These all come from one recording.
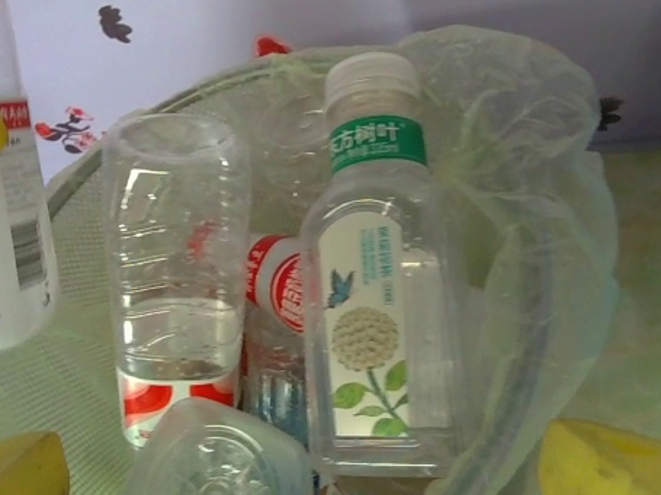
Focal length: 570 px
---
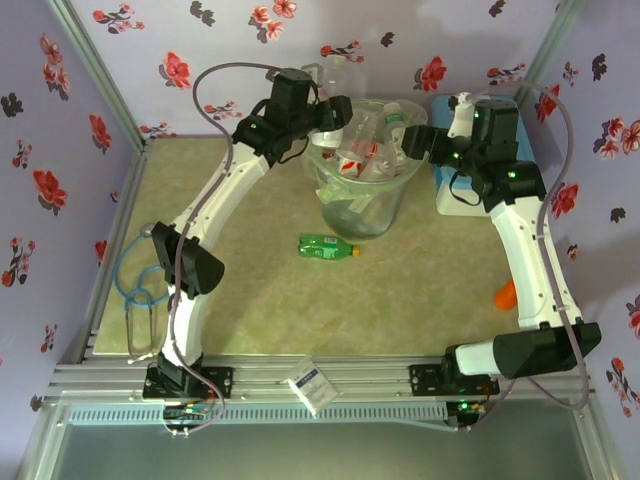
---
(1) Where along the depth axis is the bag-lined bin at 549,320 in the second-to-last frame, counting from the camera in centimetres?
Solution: 18.6
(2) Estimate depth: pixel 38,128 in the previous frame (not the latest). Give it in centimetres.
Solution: 68.8
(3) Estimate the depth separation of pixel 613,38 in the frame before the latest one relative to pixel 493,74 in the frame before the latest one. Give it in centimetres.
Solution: 22.4
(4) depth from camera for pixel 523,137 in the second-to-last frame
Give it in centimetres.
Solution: 22.1
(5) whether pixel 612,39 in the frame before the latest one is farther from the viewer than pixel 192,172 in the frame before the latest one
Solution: Yes.
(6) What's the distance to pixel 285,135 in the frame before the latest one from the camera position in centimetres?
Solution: 31.8
